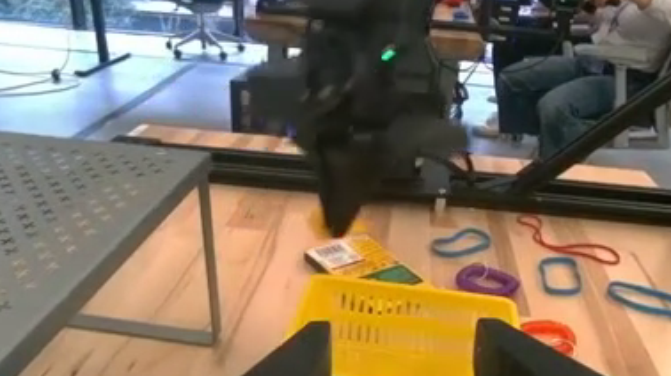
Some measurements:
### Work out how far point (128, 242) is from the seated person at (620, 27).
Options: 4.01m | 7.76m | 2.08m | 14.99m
2.08m

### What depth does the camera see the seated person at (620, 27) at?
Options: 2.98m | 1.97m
1.97m

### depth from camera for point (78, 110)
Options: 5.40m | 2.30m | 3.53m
3.53m

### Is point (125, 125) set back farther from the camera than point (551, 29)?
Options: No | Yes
Yes

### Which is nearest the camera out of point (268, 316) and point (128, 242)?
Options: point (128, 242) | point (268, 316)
point (128, 242)

